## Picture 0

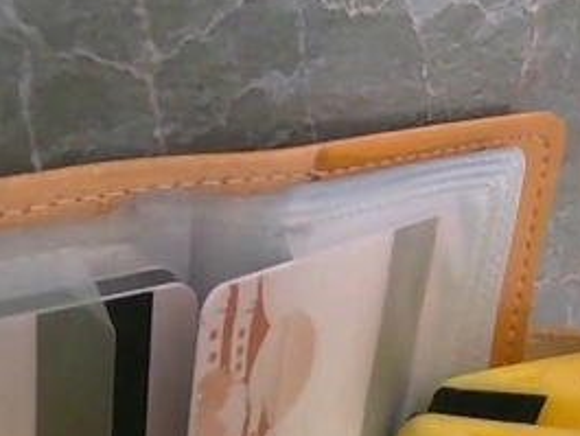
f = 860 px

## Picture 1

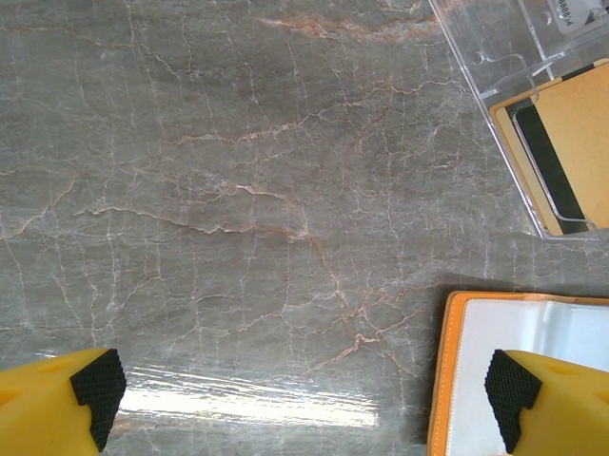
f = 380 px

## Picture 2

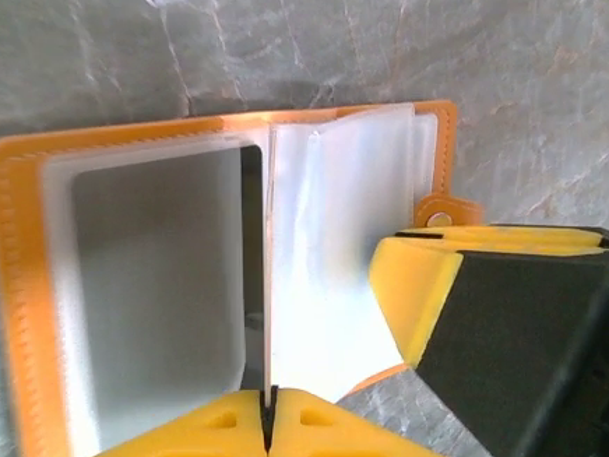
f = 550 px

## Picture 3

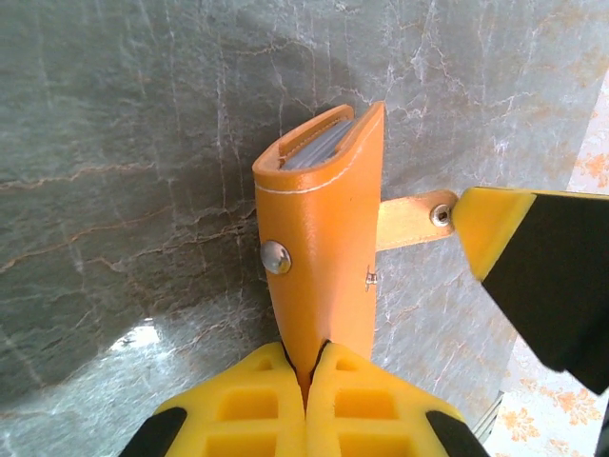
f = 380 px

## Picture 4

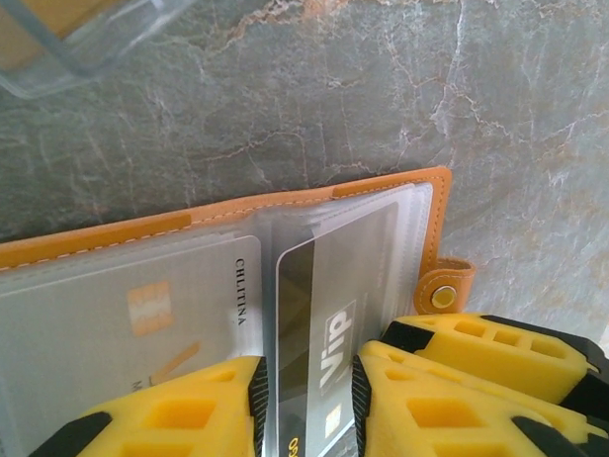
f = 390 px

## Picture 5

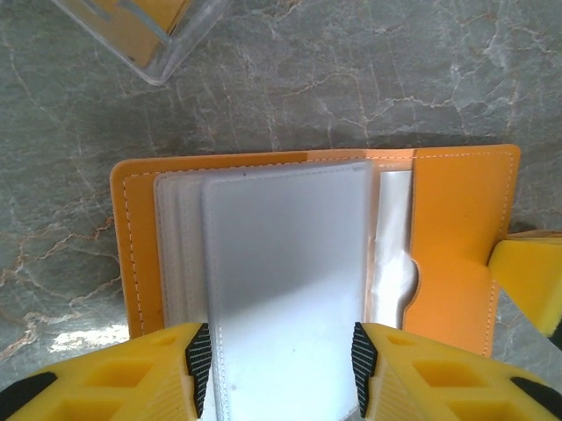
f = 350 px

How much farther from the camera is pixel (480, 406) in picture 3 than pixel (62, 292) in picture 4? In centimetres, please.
43.1

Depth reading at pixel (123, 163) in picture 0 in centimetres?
8.6

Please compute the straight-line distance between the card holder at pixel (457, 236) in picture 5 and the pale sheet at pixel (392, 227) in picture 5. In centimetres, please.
3.5

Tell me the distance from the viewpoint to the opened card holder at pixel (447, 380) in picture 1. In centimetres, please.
20.6

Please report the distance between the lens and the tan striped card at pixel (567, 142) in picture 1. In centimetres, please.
19.1

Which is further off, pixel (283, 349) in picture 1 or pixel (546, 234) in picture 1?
pixel (546, 234) in picture 1

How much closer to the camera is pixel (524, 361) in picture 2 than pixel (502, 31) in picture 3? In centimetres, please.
6.9

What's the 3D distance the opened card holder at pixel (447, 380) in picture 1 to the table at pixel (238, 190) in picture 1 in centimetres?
15.4

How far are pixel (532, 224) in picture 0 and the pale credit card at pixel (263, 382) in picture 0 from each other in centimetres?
6.9

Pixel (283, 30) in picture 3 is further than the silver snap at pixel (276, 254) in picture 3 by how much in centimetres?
3.0

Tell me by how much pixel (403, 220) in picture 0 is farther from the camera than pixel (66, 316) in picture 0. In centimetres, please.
3.7

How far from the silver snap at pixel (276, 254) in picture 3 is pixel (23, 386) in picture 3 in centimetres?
6.1

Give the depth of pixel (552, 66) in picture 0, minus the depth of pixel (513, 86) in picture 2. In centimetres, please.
-8.8

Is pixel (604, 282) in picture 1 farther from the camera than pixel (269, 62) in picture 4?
yes

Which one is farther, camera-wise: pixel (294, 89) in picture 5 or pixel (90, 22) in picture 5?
pixel (294, 89) in picture 5

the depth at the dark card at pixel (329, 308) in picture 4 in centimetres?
11.6

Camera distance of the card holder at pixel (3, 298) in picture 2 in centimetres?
10.9

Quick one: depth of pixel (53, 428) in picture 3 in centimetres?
8.5

